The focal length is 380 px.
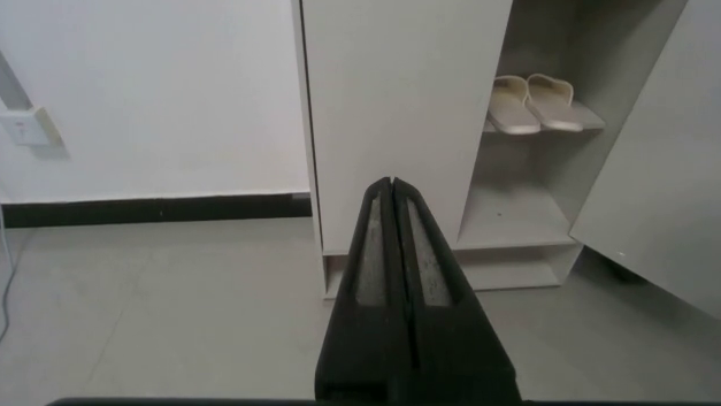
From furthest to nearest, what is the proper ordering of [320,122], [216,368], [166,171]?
[166,171]
[216,368]
[320,122]

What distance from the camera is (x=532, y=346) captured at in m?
0.618

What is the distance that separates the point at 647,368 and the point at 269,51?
31.23 inches

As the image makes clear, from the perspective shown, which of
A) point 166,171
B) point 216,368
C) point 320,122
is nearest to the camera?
point 320,122

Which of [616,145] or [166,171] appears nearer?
[616,145]

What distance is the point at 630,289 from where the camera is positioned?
70.6 cm

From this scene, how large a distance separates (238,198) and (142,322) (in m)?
0.284

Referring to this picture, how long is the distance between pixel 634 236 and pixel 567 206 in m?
0.120

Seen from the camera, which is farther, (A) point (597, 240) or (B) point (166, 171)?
(B) point (166, 171)

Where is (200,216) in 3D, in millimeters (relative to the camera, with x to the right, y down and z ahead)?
(-341, 29, 798)

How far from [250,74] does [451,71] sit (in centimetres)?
36.6

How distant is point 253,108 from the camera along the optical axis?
672mm

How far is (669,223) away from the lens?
0.502m

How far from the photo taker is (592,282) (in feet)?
2.349

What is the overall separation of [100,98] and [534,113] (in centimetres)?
70.7

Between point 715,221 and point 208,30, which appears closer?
point 715,221

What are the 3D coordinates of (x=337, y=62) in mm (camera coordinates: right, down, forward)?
(-25, -147, 397)

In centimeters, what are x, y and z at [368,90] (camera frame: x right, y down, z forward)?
(0.8, -12.5, 42.0)

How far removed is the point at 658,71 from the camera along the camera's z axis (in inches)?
17.42

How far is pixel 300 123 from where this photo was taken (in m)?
0.697

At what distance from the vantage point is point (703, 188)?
0.458 metres

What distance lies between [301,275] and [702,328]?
0.711 metres

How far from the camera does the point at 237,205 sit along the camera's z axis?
2.589 feet
